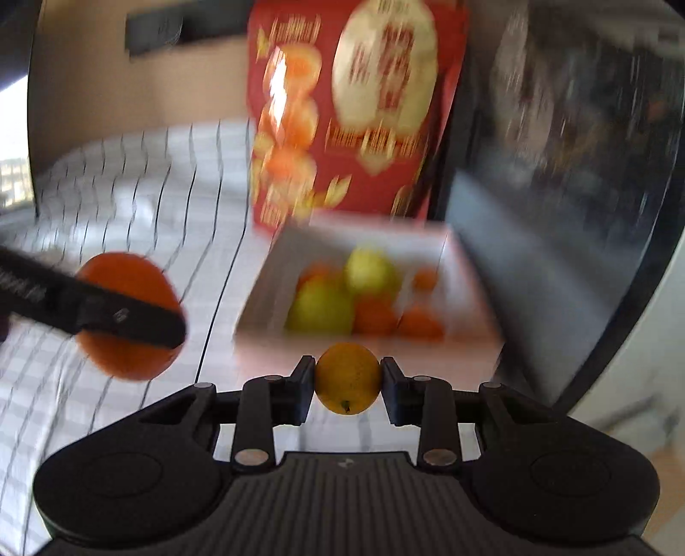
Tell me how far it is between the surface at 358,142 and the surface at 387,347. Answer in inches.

10.0 inches

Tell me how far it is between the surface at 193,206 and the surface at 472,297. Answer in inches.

16.3 inches

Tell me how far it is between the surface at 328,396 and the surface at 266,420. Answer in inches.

2.0 inches

